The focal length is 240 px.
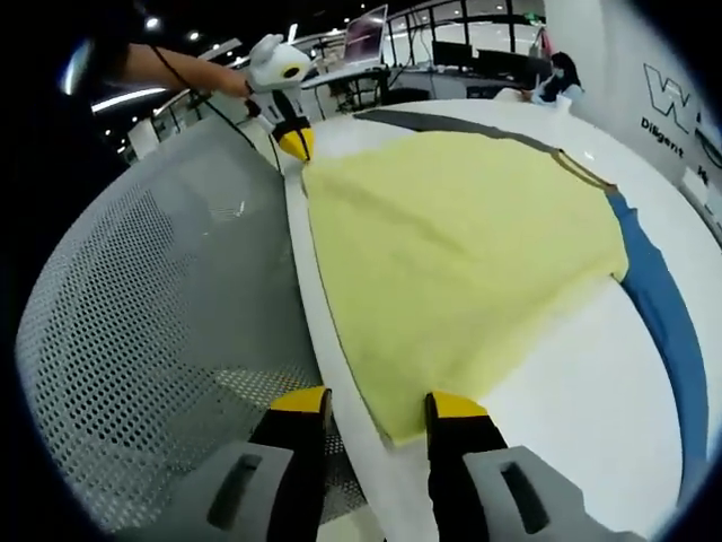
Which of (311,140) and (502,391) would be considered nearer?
(502,391)

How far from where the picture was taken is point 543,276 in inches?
5.93

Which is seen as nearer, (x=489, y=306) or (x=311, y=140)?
(x=489, y=306)

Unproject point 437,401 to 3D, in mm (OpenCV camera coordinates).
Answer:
(28, 54, 97)

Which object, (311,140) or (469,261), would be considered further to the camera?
(311,140)

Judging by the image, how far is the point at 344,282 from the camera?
0.577 ft

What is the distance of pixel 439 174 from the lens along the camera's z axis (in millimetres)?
251

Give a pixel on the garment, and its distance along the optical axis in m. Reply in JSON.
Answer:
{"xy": [451, 260], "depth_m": 0.173}

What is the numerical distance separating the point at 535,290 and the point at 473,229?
0.075m

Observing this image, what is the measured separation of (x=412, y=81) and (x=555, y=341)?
302.2 cm

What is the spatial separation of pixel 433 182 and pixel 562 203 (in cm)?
15.6

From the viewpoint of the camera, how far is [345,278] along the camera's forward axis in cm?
17.9

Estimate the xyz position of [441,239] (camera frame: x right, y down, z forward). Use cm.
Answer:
(5.4, -3.4, 18.6)

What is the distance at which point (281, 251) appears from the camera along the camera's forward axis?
21.5cm

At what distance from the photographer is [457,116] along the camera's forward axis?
0.419m

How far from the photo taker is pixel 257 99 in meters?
0.222

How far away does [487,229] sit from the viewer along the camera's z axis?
18.8 cm

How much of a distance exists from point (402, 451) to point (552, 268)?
0.171 m
